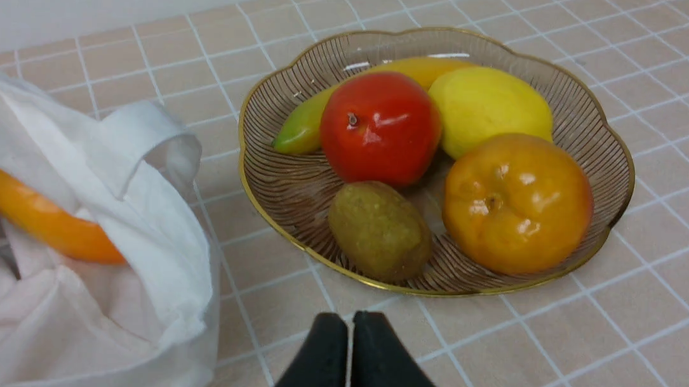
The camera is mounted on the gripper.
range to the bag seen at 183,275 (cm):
24.4
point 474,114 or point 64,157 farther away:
point 474,114
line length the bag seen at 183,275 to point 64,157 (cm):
7.6
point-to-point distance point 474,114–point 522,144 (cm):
4.8
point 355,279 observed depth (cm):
33.4
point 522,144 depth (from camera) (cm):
31.0
